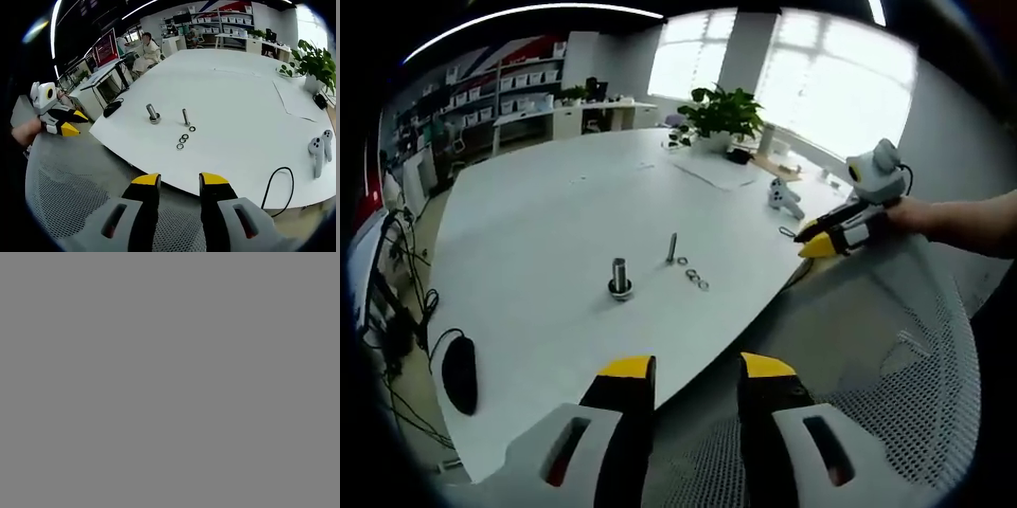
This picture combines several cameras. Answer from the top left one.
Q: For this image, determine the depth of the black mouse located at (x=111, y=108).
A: 47.4 centimetres.
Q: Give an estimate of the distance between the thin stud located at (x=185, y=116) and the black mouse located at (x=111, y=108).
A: Roughly 38.9 centimetres.
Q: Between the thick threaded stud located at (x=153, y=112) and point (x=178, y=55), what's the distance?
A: Roughly 82.9 centimetres.
